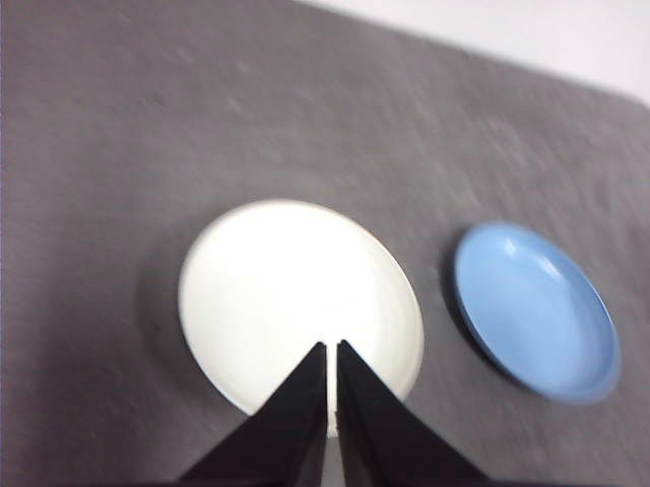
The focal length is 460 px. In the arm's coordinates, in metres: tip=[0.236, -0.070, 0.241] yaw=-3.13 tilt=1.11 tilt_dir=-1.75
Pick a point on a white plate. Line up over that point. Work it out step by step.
White plate: at (296, 294)
Spot straight below the gripper: below the image
Error right in the image ≈ 0.045 m
Error up in the image ≈ 0.167 m
Image right, in the arm's axes = (cos(yaw), sin(yaw)) = (cos(-3.13), sin(-3.13)) = (-1.000, -0.012)
Image up, in the arm's axes = (-sin(yaw), cos(yaw)) = (0.012, -1.000)
Move = error right * image right + error up * image up = 0.045 * (-1.000, -0.012) + 0.167 * (0.012, -1.000) = (-0.043, -0.168) m
Target = tip + move = (0.236, -0.070) + (-0.043, -0.168) = (0.193, -0.238) m
Length of the move = sqrt((-0.043)^2 + (-0.168)^2) = 0.173 m
Lined up before moving (within 0.02 m)? 0.173 >= 0.02, so no
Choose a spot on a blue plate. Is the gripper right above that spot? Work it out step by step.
Blue plate: at (533, 309)
Spot straight below the gripper: below the image
Error right in the image ≈ 0.311 m
Error up in the image ≈ 0.216 m
Image right, in the arm's axes = (cos(yaw), sin(yaw)) = (cos(-3.13), sin(-3.13)) = (-1.000, -0.012)
Image up, in the arm's axes = (-sin(yaw), cos(yaw)) = (0.012, -1.000)
Move = error right * image right + error up * image up = 0.311 * (-1.000, -0.012) + 0.216 * (0.012, -1.000) = (-0.308, -0.220) m
Target = tip + move = (0.236, -0.070) + (-0.308, -0.220) = (-0.072, -0.290) m
Length of the move = sqrt((-0.308)^2 + (-0.220)^2) = 0.379 m
Lined up (within 0.02 m)? 0.379 >= 0.02, so no
